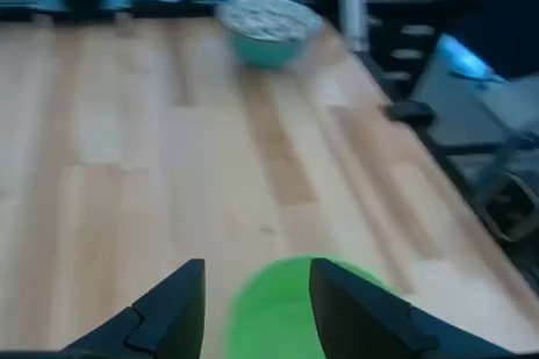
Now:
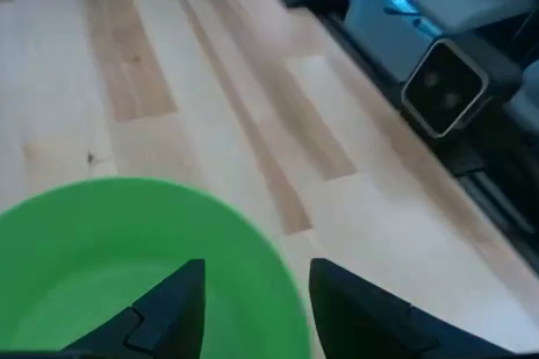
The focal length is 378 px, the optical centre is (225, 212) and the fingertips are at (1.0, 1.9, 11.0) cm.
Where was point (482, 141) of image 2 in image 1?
out of view
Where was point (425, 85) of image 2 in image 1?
[499, 203]
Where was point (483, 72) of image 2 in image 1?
out of view
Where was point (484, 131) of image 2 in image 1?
out of view
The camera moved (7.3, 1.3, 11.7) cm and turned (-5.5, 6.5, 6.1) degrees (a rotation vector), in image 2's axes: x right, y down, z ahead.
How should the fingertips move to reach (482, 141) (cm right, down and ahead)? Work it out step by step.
Same point in image 1: out of view, so can't triangulate
Estimated depth ≈ 20.6 cm
Right of the camera ≈ 14.2 cm
Down from the camera ≈ -4.0 cm
Offset = (right, down, depth) - fingertips = (14.2, -4.0, 20.6) - (1.0, 1.9, 11.0) = (13.2, -5.9, 9.6) cm
Would closing now pinch that exact spot? no
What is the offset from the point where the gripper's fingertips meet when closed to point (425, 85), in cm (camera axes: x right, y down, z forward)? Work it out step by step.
Same point in image 1: (499, 203)
Lens distortion: small
Without the rotation = (499, 203) rotated by (5.5, -6.5, -6.1) degrees = (437, 143)
Shift in y = 143 - 85 = 58 px
Pixels from centre = 143 - 212 = -69 px
Depth = (focal length · move down - pixels from centre · move ahead) / shift = (378 · 1.3 - (-69) · 11.7) / 58 = (491.4 - (-807.3)) / 58 = 1298.7 / 58 = 22.4 cm
Right of the camera ≈ 12.0 cm
Down from the camera ≈ -7.6 cm
Offset = (right, down, depth) - fingertips = (12.0, -7.6, 22.4) - (1.0, 1.9, 11.0) = (11.0, -9.5, 11.4) cm
Would closing now pinch that exact spot? no
